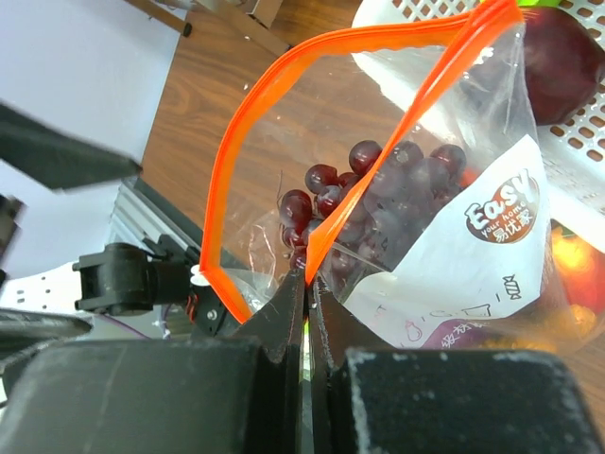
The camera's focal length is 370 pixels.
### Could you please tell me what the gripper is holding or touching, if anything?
The gripper appears to be pinching the orange edge of a clear plastic bag.

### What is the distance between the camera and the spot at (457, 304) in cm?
14.5 centimetres

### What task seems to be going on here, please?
The robot seems to be handling the orange-edged opening of a clear bag, perhaps to open or close it.

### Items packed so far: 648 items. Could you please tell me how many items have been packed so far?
So far, 648 items have been packed.

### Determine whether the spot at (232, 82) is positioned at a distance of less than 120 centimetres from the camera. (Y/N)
Y

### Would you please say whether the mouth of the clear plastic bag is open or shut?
The mouth of the bag is open.

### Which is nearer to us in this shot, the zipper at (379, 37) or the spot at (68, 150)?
the zipper at (379, 37)

